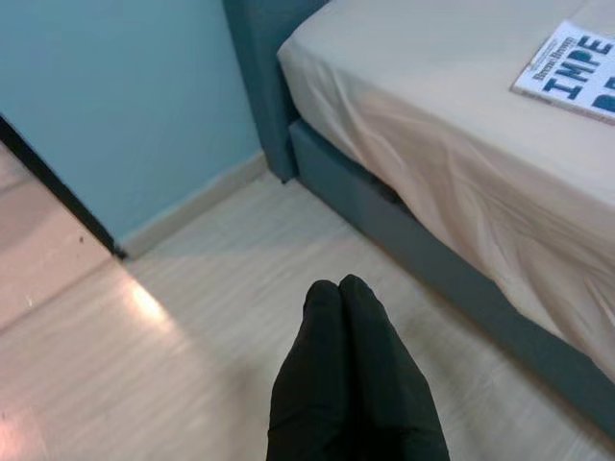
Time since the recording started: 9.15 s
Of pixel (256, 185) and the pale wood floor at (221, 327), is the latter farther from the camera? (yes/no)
no
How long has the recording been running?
9.15 seconds
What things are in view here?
I can see a bed with a pale sheet, a book or magazine, a light blue wall, a pale floor and the dark gripper.
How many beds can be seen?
There is one bed in view.
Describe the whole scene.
The camera looks down at the corner of a room, with a pale floor and a light blue wall. A bed with a blue-grey frame and a loose, pale sheet is on the right, and a printed book or magazine lies on it. Two dark gripper fingers point up from the bottom of the view.
